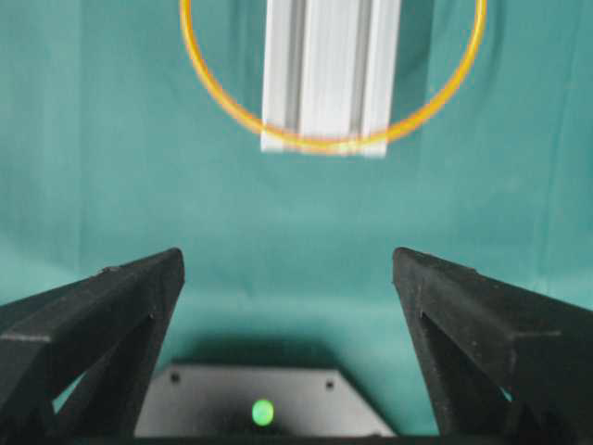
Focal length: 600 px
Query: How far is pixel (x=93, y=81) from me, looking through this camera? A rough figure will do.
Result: 12 inches
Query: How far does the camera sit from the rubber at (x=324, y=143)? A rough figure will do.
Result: 12 inches
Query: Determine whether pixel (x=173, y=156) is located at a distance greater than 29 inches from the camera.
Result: no
